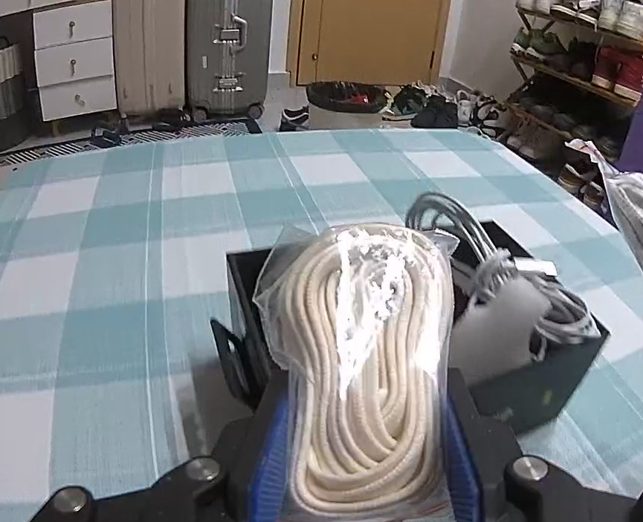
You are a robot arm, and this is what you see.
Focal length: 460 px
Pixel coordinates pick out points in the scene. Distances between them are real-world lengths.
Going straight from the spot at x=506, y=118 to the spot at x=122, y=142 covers 167.8 centimetres.
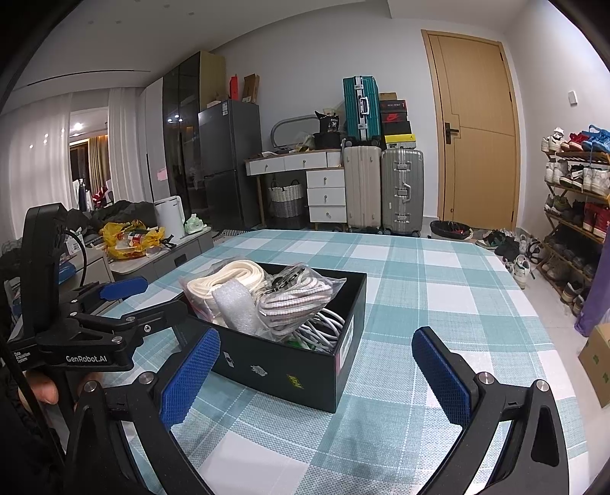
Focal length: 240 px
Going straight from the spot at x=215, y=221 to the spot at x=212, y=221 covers 5.6 centimetres.
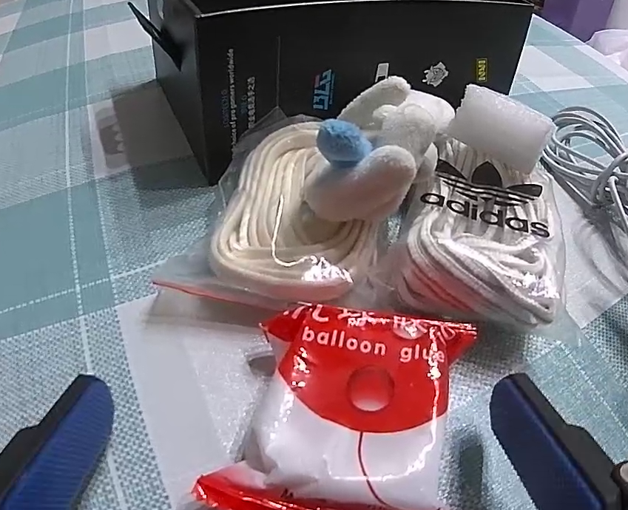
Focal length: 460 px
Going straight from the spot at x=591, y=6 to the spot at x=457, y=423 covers 156.1 centimetres.
